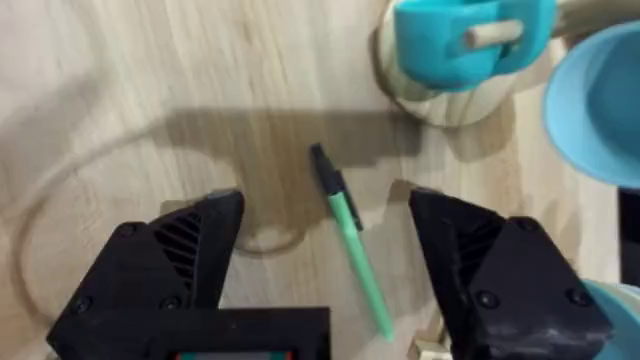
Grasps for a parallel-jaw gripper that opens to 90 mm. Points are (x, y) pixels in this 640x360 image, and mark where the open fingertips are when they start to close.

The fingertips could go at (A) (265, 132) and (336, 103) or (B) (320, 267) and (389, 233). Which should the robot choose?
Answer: B

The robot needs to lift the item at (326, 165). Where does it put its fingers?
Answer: [[337, 259], [378, 236]]

